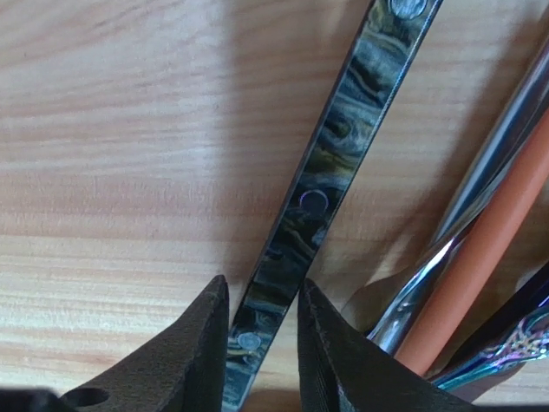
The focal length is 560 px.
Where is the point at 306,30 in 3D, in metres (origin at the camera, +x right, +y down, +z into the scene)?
(0.007, -0.036, 0.118)

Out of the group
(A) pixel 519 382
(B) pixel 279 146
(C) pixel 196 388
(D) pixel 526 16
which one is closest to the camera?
(C) pixel 196 388

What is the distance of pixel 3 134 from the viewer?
142 mm

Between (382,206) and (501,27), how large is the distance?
47 mm

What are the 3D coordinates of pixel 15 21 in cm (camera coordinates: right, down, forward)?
(-5.8, -4.1, 12.6)

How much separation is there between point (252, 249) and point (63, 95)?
6.0 cm

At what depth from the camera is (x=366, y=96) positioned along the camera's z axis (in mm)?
118

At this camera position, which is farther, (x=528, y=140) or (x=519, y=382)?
(x=519, y=382)

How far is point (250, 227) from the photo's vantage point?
0.477 feet

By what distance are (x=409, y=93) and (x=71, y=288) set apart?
111mm

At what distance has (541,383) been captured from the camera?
0.520ft

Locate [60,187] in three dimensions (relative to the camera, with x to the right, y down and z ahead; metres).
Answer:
(-0.057, -0.005, 0.148)

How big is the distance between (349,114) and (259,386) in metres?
0.096

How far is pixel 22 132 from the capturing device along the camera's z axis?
0.141 metres

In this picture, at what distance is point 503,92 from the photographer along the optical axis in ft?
0.390

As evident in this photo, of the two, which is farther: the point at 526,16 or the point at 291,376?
the point at 291,376

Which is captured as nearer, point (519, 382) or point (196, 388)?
point (196, 388)

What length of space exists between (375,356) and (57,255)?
0.105m

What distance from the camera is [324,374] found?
8.7 cm

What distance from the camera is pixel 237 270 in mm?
153

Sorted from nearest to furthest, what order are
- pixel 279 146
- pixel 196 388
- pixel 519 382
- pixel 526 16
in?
pixel 196 388, pixel 526 16, pixel 279 146, pixel 519 382

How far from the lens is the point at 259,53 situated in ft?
0.400

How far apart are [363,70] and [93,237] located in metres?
0.087
